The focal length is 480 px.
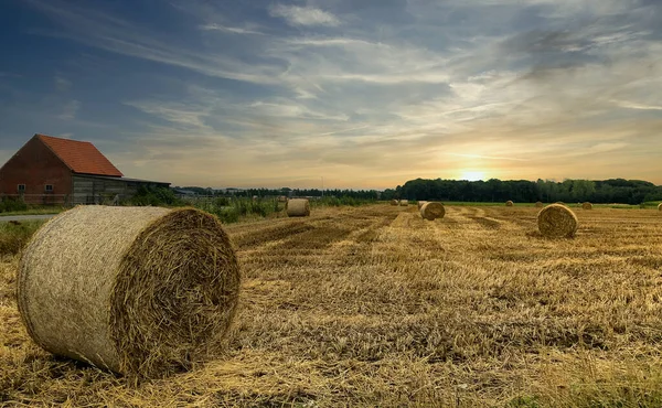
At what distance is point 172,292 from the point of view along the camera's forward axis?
5.77 meters

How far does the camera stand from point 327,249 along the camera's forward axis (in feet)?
47.7

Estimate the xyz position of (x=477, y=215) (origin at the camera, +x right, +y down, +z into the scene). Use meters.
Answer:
(10.89, 0.86, 36.03)

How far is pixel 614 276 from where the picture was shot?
10.4 m

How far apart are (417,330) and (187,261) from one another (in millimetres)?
3092

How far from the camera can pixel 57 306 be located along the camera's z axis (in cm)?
517

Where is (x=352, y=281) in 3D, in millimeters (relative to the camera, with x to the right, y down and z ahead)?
(420, 1520, 9453)

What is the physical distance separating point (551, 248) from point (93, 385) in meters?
14.1

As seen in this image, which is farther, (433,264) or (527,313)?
(433,264)

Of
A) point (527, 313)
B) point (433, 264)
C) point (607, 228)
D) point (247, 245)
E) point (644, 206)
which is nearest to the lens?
point (527, 313)

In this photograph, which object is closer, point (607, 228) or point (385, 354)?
point (385, 354)

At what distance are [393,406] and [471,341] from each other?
220cm

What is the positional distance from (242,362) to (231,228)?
1686cm

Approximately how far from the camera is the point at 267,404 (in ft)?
14.5

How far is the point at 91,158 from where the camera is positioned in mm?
43000

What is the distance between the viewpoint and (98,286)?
196 inches

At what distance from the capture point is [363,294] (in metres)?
8.50

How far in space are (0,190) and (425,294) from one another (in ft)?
139

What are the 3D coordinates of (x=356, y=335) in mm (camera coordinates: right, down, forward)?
(328, 1668, 6121)

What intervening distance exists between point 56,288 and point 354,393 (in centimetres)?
336

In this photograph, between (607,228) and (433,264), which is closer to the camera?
(433,264)

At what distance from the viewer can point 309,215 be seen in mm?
31594

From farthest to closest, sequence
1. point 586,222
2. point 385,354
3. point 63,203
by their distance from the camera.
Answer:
point 63,203, point 586,222, point 385,354
